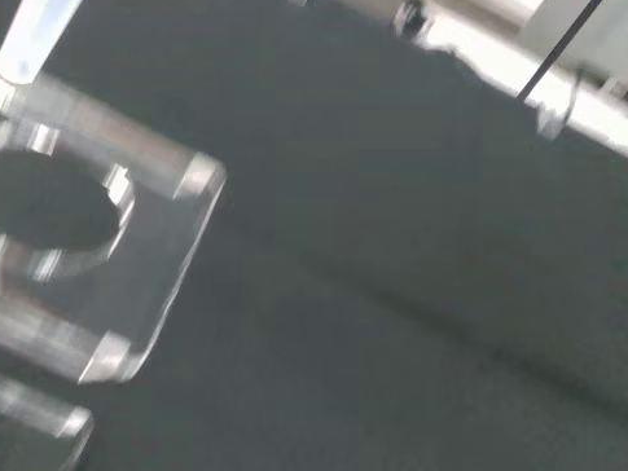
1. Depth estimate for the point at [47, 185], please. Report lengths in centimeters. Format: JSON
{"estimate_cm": 46.2}
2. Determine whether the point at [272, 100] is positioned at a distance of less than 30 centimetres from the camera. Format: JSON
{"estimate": false}
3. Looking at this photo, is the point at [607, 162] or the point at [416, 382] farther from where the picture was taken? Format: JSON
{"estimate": "point at [607, 162]"}
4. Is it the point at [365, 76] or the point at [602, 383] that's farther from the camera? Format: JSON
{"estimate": "point at [365, 76]"}
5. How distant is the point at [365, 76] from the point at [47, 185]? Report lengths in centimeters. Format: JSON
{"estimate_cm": 32.3}
